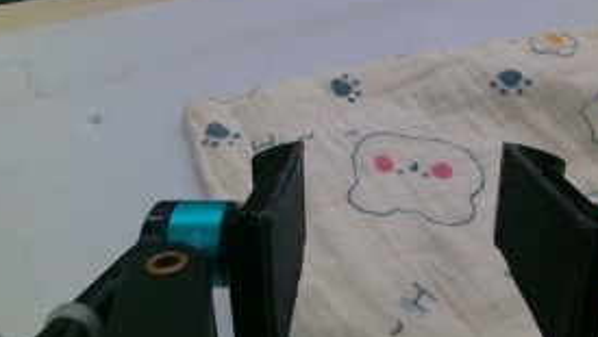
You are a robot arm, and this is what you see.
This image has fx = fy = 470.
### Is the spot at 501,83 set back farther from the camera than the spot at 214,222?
Yes.

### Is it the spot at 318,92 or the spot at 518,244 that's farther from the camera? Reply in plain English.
Of the spot at 318,92 and the spot at 518,244, the one farther from the camera is the spot at 318,92.

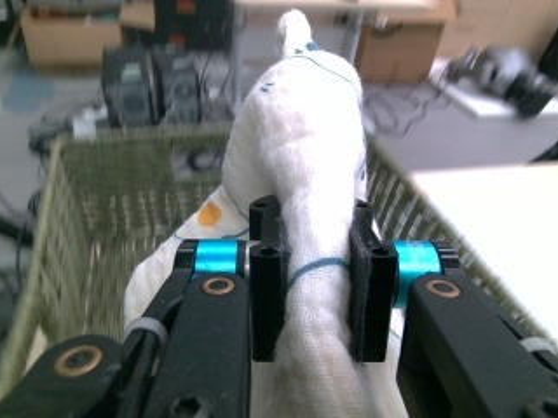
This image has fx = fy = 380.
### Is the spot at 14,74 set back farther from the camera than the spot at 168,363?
Yes.

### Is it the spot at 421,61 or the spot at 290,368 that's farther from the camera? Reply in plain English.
Of the spot at 421,61 and the spot at 290,368, the one farther from the camera is the spot at 421,61.

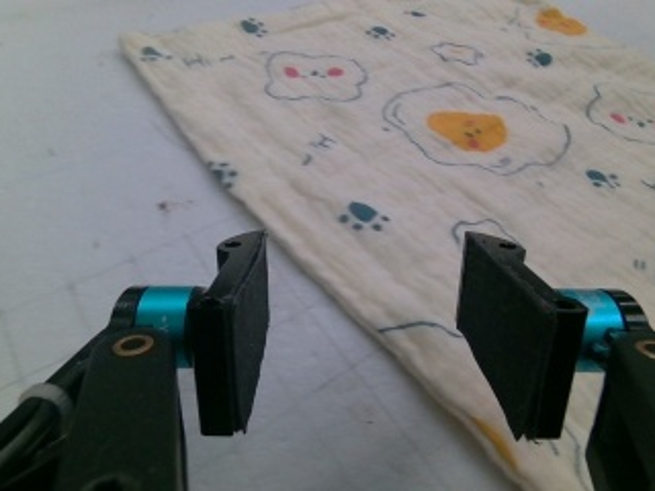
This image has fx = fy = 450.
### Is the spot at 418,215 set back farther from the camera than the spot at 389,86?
No.

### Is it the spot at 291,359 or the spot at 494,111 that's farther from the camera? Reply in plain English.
Of the spot at 291,359 and the spot at 494,111, the one farther from the camera is the spot at 494,111.

